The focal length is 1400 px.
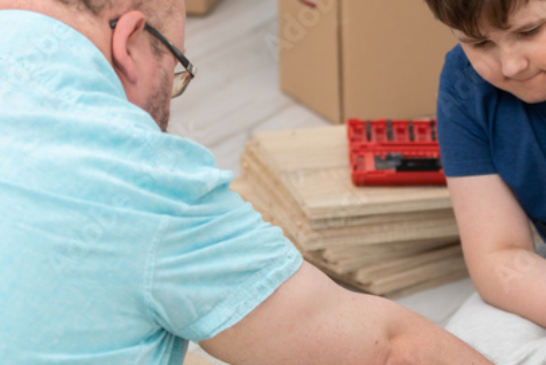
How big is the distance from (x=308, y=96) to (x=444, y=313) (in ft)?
2.82

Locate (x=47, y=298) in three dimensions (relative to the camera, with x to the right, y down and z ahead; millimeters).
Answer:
(-171, 89, 1091)

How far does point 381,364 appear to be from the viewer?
127cm

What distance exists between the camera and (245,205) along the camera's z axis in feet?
3.97

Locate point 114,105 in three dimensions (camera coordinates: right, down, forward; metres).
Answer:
(-0.12, -0.06, 1.13)

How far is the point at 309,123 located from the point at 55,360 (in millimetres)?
1791

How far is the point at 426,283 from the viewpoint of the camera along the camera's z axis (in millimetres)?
2235

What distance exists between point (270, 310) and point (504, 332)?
25.8 inches

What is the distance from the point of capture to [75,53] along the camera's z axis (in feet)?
3.73

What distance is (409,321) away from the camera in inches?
51.1

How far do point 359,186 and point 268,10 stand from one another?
1346 mm

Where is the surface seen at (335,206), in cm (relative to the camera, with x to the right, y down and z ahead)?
(9, 4, 211)

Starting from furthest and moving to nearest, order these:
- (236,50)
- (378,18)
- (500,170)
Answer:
(236,50) → (378,18) → (500,170)

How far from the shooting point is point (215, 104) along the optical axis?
2.96 metres

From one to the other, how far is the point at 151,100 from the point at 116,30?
79 millimetres

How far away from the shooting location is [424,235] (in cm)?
217

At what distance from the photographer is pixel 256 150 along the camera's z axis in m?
2.37

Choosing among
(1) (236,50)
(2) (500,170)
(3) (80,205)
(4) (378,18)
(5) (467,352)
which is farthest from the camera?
(1) (236,50)

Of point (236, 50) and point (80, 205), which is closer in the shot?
point (80, 205)

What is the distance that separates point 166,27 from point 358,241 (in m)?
0.97

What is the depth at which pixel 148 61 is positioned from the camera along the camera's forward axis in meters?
1.23

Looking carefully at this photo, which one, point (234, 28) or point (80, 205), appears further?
point (234, 28)

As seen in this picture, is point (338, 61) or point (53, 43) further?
point (338, 61)
